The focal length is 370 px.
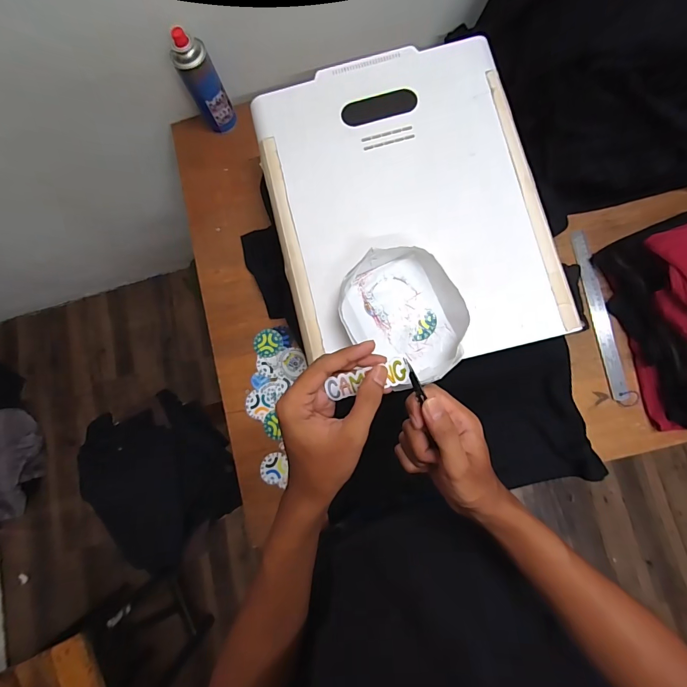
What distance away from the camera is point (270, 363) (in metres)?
0.728

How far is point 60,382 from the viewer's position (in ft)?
5.244

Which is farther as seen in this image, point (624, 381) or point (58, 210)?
point (58, 210)

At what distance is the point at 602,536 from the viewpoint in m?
1.371

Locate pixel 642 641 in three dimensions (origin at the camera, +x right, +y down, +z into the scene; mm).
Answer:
(255, 254, 318)

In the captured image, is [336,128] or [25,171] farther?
[25,171]

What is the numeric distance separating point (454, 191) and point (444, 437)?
1.364 feet

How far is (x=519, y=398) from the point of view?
0.659 meters

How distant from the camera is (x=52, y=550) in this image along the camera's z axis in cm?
150.9

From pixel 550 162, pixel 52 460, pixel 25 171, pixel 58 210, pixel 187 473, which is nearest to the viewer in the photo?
pixel 550 162

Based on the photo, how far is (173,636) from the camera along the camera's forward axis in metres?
1.467

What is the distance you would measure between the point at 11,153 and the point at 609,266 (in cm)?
169.6

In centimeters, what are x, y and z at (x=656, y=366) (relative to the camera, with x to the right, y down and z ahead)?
(55.4, 4.1, 65.8)

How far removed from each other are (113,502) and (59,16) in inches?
56.01

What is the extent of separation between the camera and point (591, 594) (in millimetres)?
328

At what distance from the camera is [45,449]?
1574 mm

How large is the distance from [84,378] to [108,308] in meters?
0.320

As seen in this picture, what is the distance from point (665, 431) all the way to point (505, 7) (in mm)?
772

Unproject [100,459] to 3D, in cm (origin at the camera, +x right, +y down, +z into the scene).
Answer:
(-57.7, 27.5, 88.5)

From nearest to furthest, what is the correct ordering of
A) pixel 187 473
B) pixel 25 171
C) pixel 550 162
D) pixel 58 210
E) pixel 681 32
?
pixel 681 32 < pixel 550 162 < pixel 187 473 < pixel 25 171 < pixel 58 210

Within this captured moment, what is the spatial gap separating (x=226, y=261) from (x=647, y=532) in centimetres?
169.9

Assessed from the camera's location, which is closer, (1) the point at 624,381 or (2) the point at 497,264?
(2) the point at 497,264

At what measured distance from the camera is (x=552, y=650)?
27.8 cm
